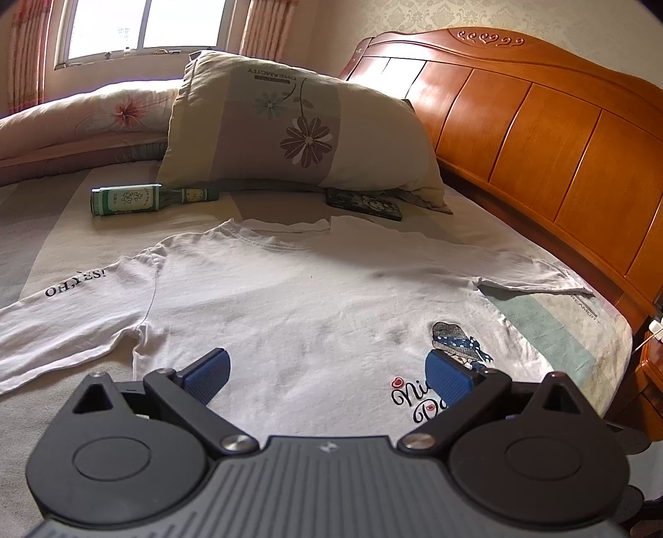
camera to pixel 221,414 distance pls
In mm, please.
around 224 mm
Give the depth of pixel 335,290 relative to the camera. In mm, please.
around 384 mm
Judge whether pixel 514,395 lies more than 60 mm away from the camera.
yep
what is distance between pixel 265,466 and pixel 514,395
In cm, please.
around 7.9 cm
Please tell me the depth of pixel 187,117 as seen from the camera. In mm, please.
around 502 mm
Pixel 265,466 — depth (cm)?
around 5.2 cm
